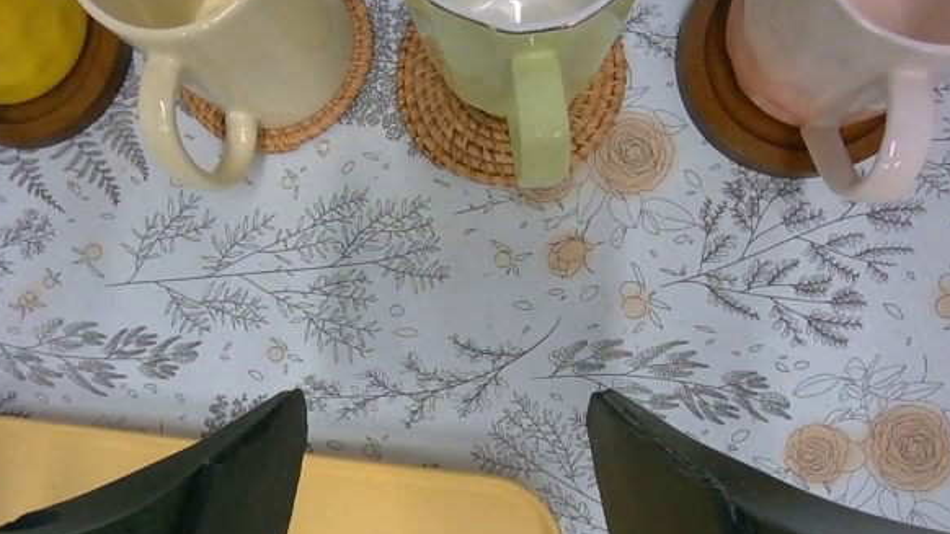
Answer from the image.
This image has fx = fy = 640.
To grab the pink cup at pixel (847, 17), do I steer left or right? My answer: right.
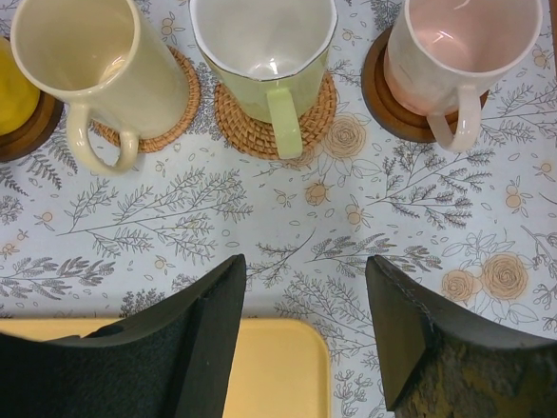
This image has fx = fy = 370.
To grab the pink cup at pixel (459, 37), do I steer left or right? My answer: right.
